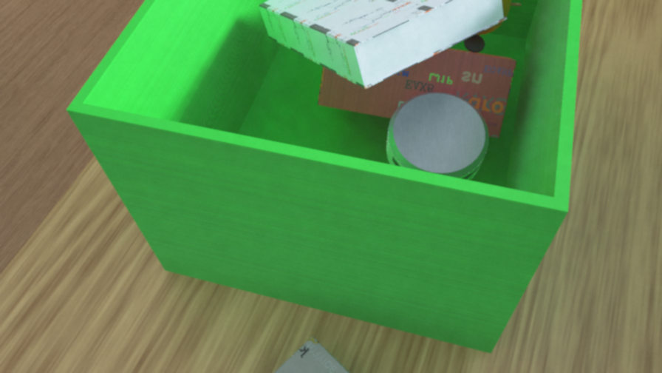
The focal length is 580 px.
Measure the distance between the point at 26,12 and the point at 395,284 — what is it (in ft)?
5.90

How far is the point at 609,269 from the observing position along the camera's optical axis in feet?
1.71

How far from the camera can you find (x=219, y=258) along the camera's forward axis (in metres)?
0.48

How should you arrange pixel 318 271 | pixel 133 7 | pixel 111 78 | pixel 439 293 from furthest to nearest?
pixel 133 7 > pixel 318 271 > pixel 439 293 > pixel 111 78

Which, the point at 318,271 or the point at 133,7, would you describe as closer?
the point at 318,271

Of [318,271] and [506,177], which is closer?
[318,271]

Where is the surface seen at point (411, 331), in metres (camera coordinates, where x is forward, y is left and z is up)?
(0.491, -0.069, -0.122)

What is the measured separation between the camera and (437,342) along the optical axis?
0.49m

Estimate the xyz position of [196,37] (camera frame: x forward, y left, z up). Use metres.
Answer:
(0.491, 0.114, 0.126)

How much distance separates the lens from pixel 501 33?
697 mm

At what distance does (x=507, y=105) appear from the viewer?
634mm

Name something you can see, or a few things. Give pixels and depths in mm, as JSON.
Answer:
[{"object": "book", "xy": [375, 31], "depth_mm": 411}, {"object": "can", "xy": [438, 135], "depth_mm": 486}, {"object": "coin", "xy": [474, 44], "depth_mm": 590}]

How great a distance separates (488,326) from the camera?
0.44 metres

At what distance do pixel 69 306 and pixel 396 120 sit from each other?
1.104 feet

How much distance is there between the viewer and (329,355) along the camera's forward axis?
0.45 meters

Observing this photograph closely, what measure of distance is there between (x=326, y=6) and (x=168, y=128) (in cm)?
20.8

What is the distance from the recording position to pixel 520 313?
0.50 m

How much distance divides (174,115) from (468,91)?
10.22 inches
